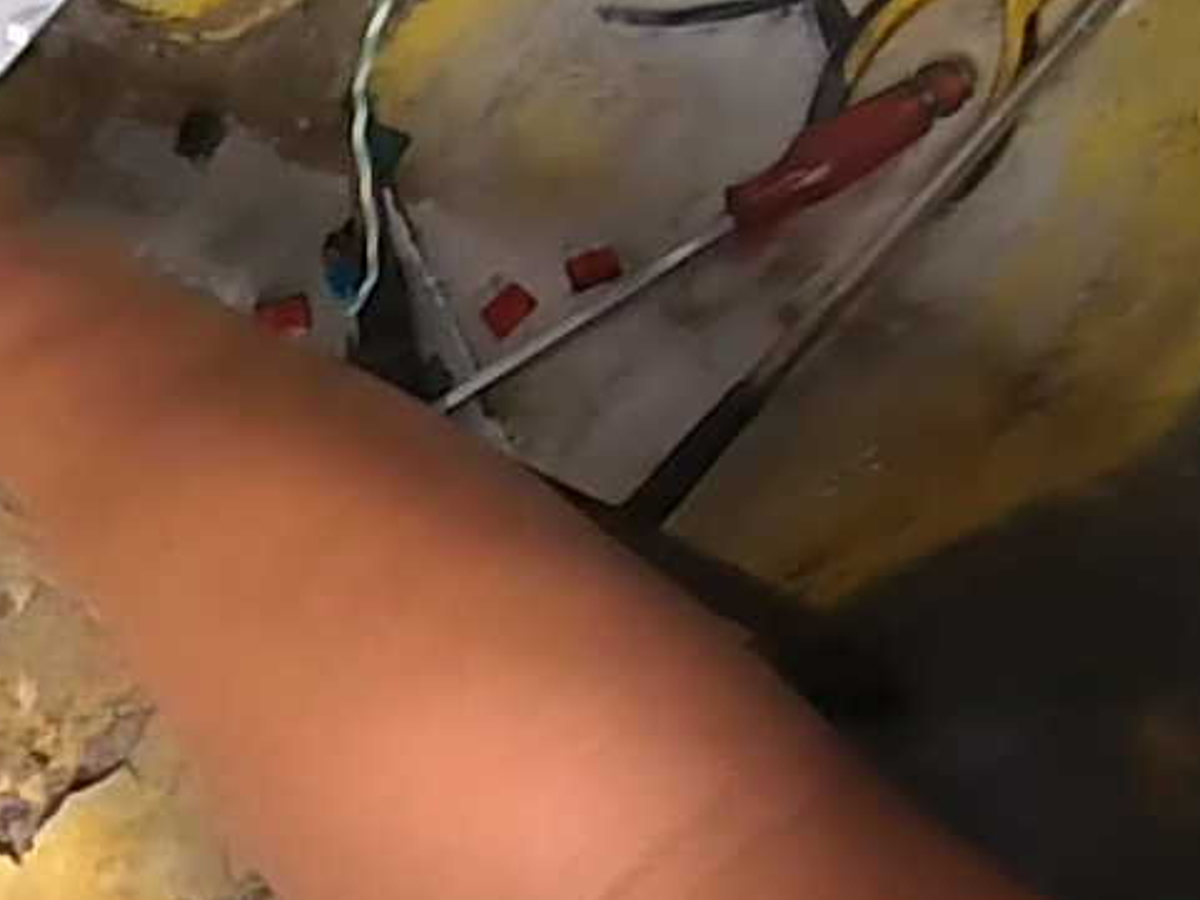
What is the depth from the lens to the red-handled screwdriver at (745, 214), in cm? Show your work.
Opposite edges: (432, 404), (970, 95)
Actual size parallel to the image plane: about 22.3 cm
Size in the image = sqrt((970 - 432)^2 + (404 - 95)^2) = 620 px
Focal length: about 1420 px
Depth = focal length * actual size / size in the image = 1420 * 22.3 / 620 = 51.1 cm
